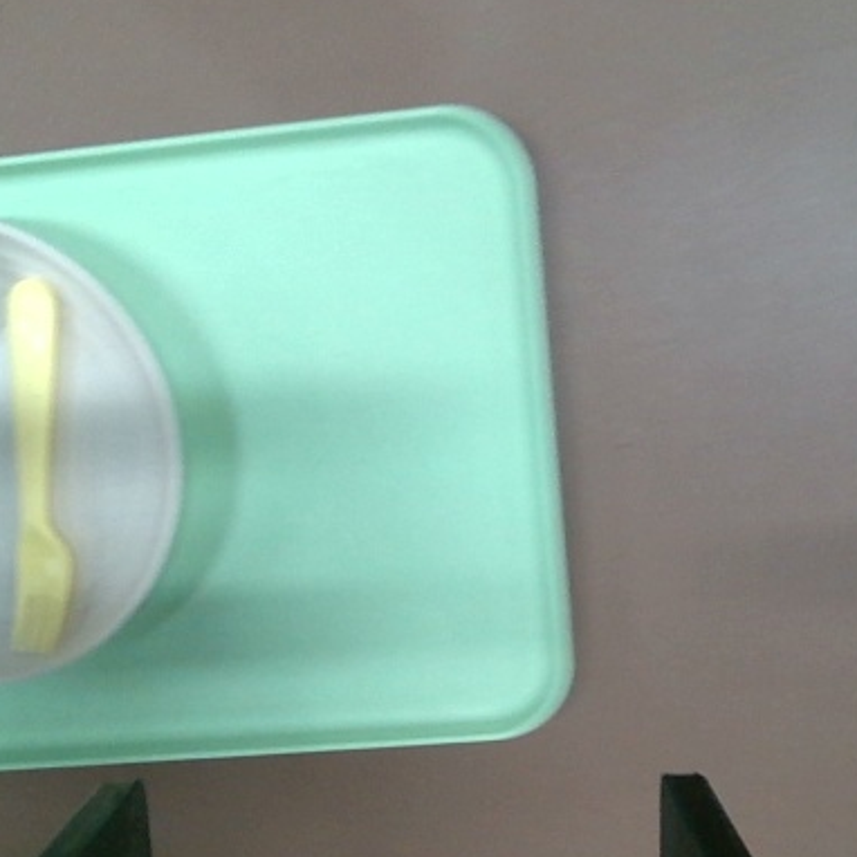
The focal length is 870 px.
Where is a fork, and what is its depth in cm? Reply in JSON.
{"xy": [45, 559], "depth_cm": 38.0}
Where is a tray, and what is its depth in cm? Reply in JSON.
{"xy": [330, 281], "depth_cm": 36.3}
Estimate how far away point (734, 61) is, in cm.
34.4
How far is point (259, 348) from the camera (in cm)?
36.9
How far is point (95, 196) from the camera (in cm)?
36.3
